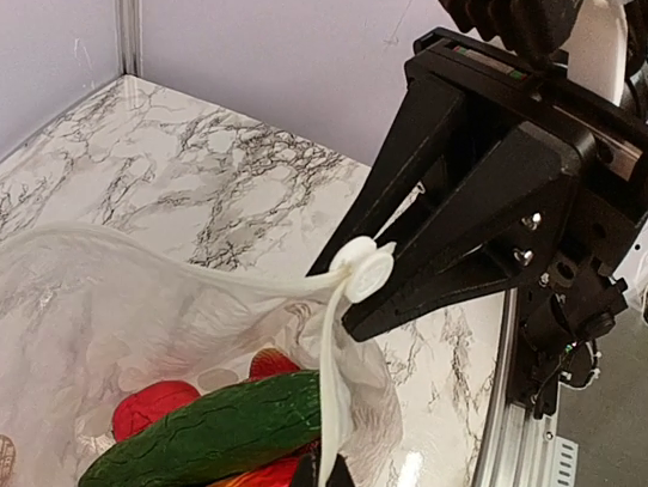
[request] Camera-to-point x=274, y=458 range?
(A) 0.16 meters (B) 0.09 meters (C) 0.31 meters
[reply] A
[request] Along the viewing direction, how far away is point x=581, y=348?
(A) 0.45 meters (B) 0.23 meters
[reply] A
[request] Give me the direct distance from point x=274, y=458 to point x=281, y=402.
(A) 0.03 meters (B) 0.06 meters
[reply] A
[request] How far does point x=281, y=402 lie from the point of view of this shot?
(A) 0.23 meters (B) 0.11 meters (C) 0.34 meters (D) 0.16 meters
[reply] D
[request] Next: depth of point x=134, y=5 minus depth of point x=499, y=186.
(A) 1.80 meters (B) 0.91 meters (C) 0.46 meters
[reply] C
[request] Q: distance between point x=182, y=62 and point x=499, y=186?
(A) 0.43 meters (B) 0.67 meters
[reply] B
